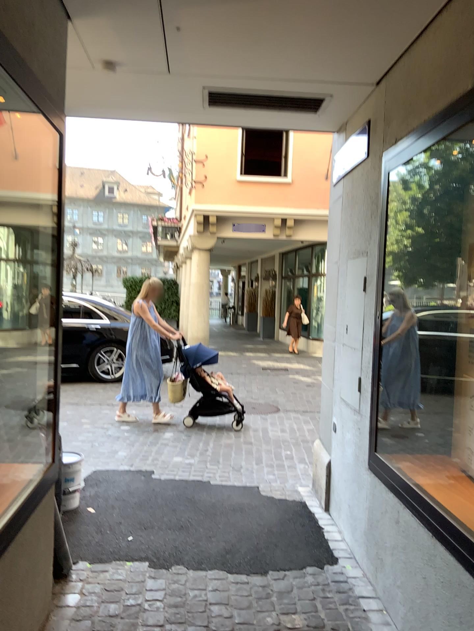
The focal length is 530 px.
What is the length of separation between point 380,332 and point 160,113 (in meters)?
2.09

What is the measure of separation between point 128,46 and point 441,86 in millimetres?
1426

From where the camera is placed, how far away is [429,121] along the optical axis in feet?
7.15

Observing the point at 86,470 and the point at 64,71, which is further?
the point at 86,470

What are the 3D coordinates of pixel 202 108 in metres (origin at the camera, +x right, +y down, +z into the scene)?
(-0.23, -1.32, 3.38)

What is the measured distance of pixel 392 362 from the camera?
2.76 meters

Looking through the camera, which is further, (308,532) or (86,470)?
(86,470)

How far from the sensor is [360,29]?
2.24 m

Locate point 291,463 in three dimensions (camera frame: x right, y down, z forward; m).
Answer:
(0.48, 1.34, 4.69)

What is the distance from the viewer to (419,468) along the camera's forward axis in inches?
97.5

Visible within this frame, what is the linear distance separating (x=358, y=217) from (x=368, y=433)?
1261 mm

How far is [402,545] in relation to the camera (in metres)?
2.29

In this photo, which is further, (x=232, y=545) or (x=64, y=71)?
(x=232, y=545)

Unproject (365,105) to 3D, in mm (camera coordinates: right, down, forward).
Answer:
(742, -1211, 3062)

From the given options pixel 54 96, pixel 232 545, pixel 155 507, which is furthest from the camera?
pixel 155 507

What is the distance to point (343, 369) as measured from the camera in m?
3.27

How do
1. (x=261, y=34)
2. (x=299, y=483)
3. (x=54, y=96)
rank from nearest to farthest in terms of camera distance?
(x=54, y=96)
(x=261, y=34)
(x=299, y=483)

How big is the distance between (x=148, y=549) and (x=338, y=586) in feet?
3.44

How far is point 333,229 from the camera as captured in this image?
3557 mm

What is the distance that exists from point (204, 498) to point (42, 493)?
1.74m

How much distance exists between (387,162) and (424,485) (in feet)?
5.03

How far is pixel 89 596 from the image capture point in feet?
8.18

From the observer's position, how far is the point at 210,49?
249 cm
